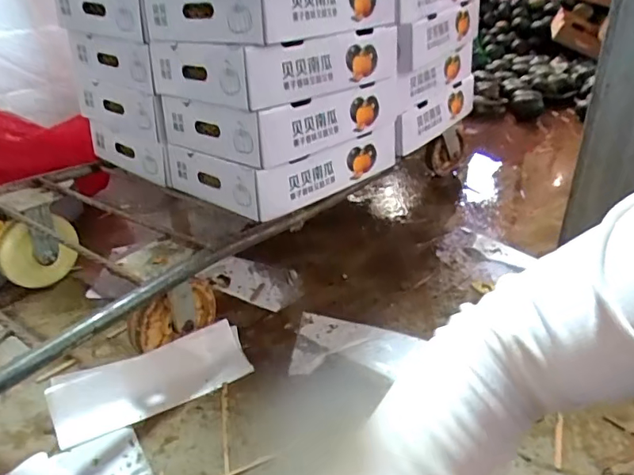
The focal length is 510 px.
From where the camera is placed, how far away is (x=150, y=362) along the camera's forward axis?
2.285 ft

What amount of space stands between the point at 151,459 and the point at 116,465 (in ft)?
0.135

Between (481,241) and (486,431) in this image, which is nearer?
(486,431)

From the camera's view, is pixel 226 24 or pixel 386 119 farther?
pixel 386 119

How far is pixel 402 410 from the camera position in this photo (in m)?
0.281

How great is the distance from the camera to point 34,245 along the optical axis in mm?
887

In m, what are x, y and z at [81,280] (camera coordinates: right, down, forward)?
(-0.442, 0.081, 0.950)

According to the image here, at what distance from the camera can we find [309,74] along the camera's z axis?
75.2 cm

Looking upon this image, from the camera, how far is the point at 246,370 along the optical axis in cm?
73.2

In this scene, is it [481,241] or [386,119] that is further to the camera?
[481,241]

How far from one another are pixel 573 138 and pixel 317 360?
129.0 cm

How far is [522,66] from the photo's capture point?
85.07 inches

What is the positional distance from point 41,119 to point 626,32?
6.123ft

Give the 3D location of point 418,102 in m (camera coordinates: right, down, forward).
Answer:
(0.200, -0.268, 1.003)

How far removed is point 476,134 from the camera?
1633mm

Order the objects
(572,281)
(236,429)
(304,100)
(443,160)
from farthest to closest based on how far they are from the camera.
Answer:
(443,160), (304,100), (236,429), (572,281)

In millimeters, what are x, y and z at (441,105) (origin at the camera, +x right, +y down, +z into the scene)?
(265, -280, 1074)

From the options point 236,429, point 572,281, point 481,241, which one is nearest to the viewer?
point 572,281

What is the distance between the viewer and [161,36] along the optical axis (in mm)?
806

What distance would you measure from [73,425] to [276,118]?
496mm

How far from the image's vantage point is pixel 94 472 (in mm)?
600

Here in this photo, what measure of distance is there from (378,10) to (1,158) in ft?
3.033

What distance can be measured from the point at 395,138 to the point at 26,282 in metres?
0.736
